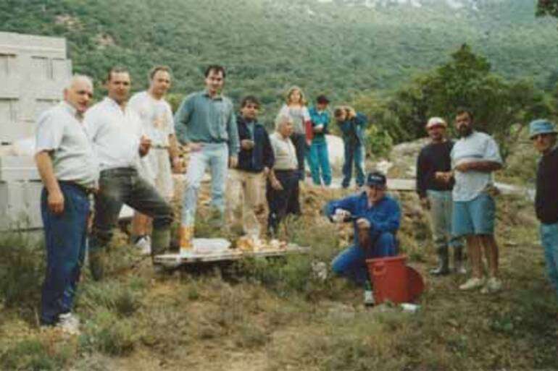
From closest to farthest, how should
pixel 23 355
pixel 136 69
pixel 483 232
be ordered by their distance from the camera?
1. pixel 23 355
2. pixel 483 232
3. pixel 136 69

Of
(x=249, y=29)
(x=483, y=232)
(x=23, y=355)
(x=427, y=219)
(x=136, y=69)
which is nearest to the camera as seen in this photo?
(x=23, y=355)

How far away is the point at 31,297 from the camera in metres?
6.51

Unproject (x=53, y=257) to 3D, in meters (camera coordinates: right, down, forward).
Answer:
(-1.74, 0.55, 5.77)

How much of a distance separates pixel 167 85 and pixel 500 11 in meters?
67.0

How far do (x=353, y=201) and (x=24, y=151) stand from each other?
10.7 ft

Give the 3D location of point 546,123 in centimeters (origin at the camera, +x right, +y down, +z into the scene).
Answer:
(235, -55, 662)

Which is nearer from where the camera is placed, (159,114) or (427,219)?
(159,114)

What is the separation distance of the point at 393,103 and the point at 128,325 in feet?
59.5

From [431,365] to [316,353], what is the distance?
0.88 metres

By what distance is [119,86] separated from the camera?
21.9 ft

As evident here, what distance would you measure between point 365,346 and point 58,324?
7.84 feet

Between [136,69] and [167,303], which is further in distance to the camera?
[136,69]

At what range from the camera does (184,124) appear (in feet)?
26.9

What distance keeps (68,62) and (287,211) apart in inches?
127

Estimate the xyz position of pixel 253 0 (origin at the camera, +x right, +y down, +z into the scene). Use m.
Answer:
(-2.09, -15.08, 61.03)

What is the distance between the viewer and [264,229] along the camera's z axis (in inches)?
388

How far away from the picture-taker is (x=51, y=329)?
569 cm

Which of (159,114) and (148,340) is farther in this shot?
(159,114)

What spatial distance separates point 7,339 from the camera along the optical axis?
5.63 metres

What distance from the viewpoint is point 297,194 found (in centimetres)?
951

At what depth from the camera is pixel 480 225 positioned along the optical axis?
7598 millimetres

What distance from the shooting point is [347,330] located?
243 inches
